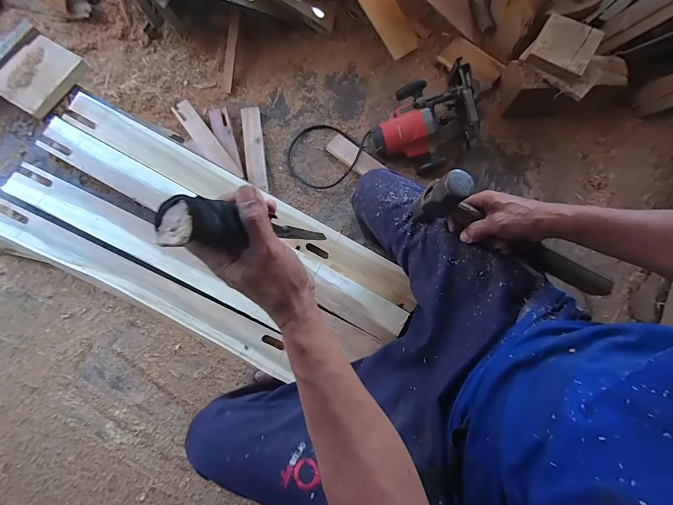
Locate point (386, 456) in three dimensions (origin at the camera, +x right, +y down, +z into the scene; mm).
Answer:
(43, 177, 286)

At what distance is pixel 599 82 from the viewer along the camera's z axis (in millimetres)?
1062

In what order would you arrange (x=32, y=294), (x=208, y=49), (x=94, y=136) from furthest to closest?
(x=208, y=49) > (x=32, y=294) > (x=94, y=136)

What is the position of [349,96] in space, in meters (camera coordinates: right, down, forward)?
(0.047, -0.565, 1.194)

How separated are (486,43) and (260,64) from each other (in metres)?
0.837

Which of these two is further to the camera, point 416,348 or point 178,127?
point 178,127

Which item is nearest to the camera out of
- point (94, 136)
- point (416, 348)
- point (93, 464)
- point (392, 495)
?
point (392, 495)

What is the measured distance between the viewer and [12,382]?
100.6 centimetres

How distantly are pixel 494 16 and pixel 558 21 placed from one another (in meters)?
0.229

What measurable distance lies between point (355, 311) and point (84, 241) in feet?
1.538

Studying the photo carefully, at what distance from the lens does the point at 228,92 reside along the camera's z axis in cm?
118.3

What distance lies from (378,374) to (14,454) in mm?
1197

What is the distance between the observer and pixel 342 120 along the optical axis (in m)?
1.171

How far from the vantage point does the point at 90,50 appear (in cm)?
120.8

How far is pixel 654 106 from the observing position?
109.6 centimetres

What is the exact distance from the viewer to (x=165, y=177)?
0.582 m

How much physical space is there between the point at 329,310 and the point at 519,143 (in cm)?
104.9

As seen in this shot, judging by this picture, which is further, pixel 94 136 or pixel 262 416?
pixel 94 136

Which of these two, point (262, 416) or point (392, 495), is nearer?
point (392, 495)

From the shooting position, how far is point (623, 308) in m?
1.005

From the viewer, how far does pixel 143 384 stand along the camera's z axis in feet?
3.262

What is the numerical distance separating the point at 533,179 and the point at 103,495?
1.654 metres

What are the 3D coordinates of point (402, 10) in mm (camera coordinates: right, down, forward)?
(243, -895, 1216)
